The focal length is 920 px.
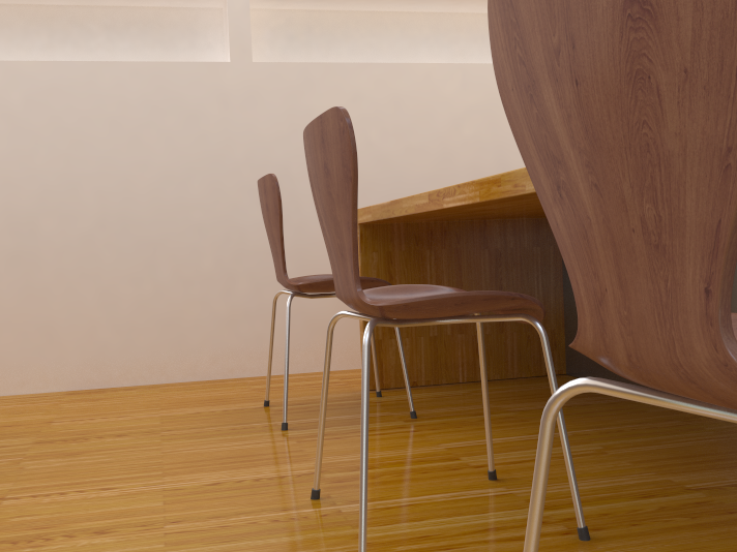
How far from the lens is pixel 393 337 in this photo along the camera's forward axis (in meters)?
3.07

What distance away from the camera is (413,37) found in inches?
153

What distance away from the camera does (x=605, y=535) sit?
4.74ft

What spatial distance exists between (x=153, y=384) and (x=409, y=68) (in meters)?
1.58

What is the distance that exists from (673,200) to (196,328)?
10.2ft

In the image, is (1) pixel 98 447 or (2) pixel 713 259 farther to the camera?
(1) pixel 98 447

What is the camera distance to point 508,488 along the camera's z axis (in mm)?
1756

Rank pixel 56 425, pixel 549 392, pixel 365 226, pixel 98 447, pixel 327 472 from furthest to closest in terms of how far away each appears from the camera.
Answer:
pixel 365 226 > pixel 549 392 > pixel 56 425 > pixel 98 447 > pixel 327 472

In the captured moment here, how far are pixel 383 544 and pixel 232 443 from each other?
0.92 meters

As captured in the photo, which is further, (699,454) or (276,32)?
(276,32)

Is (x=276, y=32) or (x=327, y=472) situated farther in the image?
(x=276, y=32)

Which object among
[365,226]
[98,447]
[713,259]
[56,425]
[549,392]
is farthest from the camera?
[365,226]

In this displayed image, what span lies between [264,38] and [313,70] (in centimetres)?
32

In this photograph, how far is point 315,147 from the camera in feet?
4.97

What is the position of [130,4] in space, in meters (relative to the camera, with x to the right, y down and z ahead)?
(-0.93, -1.06, 3.61)

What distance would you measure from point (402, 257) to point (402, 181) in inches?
26.6

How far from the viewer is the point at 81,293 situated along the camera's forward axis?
134 inches

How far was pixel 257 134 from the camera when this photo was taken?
3.54 m

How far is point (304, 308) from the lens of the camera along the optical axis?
11.8 ft

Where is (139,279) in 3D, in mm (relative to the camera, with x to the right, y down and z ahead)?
(-858, 14, 3450)

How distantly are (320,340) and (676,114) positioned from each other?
3140mm

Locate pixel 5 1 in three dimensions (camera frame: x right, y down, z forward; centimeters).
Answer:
(-137, -104, 350)

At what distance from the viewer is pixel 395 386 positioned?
3078 millimetres
